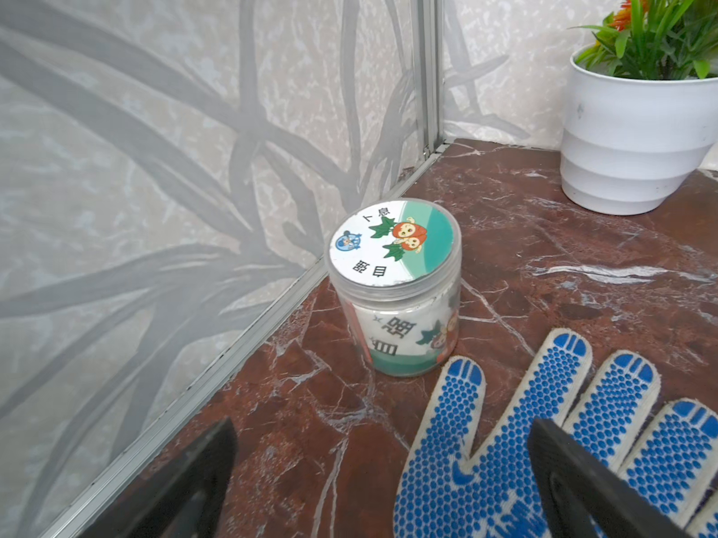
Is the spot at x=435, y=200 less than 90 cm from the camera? yes
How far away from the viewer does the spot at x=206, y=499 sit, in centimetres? Close to 8.6 cm.
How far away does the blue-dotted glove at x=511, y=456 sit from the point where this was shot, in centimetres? It's about 16.3 cm away.
